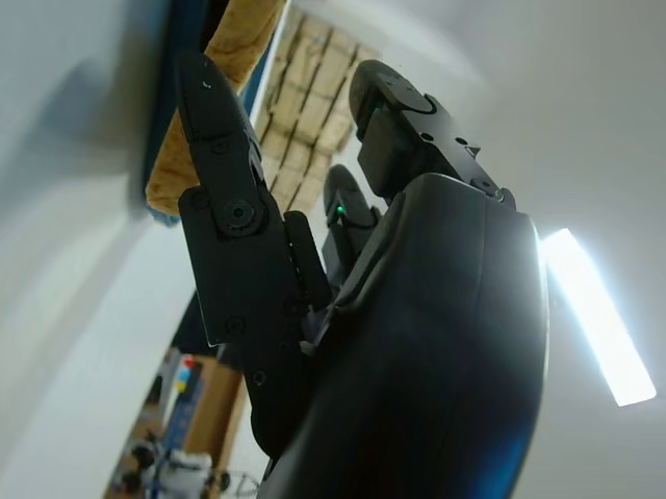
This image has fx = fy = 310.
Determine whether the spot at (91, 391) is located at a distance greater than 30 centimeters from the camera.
no

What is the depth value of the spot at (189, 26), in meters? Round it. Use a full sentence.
The spot at (189, 26) has a depth from the camera of 0.11 meters.

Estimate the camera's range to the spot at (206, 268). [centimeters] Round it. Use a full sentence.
In this image, the depth of the spot at (206, 268) is roughly 7 centimeters.

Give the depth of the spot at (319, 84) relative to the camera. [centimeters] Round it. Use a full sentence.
From the viewpoint of this photo, the spot at (319, 84) is 182 centimeters away.

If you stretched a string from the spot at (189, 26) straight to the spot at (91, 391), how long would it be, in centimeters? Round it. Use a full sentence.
From the spot at (189, 26) to the spot at (91, 391) it is 22 centimeters.

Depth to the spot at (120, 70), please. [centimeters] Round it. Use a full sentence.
The spot at (120, 70) is at a depth of 10 centimeters.

